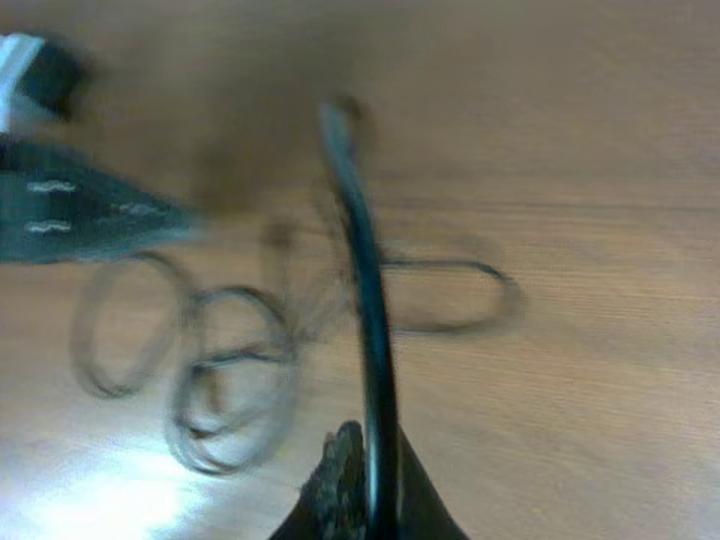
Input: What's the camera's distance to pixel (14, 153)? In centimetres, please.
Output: approx. 26.0 centimetres
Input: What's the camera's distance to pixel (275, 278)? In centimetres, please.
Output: approx. 34.9 centimetres
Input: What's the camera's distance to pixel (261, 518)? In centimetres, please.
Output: approx. 32.1 centimetres
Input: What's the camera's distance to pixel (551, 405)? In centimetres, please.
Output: approx. 25.3 centimetres
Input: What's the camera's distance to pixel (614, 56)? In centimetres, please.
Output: approx. 26.8 centimetres
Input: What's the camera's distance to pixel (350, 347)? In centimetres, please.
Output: approx. 31.3 centimetres
